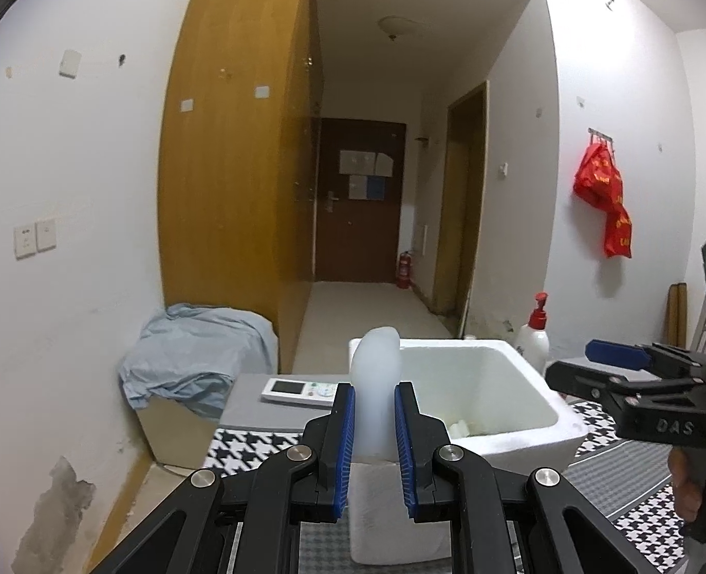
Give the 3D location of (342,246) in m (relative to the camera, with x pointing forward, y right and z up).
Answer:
(3.930, -0.127, 0.502)

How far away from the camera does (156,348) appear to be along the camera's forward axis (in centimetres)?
105.2

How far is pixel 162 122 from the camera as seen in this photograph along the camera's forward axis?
113.9 cm

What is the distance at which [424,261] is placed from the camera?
11.019ft

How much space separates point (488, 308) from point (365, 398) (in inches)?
79.58

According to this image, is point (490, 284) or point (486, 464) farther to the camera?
point (490, 284)

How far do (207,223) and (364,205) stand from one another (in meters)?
2.724

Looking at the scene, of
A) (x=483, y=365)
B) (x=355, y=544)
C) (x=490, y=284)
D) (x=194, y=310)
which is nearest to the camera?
(x=355, y=544)

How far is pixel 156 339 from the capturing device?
1111 millimetres

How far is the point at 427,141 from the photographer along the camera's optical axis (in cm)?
326.8

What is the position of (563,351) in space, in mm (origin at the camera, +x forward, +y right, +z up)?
(1459, 1176, -341)

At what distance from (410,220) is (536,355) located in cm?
364.2

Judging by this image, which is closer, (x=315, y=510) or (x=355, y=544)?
(x=315, y=510)

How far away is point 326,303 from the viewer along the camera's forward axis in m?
3.217

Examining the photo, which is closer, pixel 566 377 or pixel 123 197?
pixel 566 377

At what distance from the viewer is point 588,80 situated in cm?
105.4

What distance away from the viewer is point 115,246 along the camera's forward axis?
946 mm

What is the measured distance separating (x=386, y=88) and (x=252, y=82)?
2.902m

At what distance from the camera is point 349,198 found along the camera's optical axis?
3775 millimetres

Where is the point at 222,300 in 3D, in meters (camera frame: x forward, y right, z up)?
(1.399, -0.612, -0.056)

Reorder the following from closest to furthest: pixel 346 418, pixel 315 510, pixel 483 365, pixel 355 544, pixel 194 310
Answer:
pixel 315 510 → pixel 346 418 → pixel 355 544 → pixel 483 365 → pixel 194 310

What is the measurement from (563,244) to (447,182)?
1.602 metres

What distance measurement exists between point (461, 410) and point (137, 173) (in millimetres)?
1395
